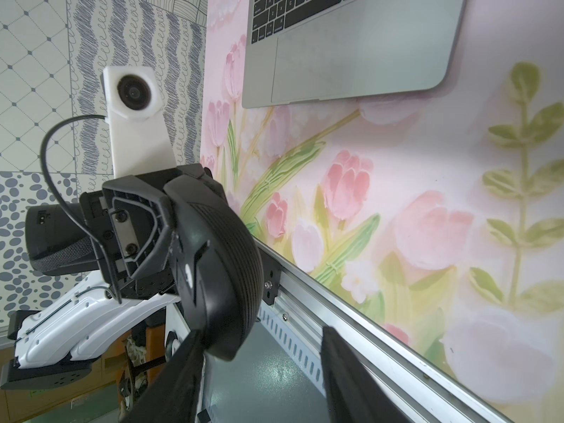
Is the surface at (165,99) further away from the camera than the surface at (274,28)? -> Yes.
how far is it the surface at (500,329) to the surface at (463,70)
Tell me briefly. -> roughly 7.4 inches
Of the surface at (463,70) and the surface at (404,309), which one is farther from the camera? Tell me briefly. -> the surface at (404,309)
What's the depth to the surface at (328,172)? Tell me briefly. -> Looks like 11.8 inches.
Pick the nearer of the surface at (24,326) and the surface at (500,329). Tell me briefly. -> Should be the surface at (500,329).
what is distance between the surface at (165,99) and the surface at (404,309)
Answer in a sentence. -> I'd say 24.4 inches.
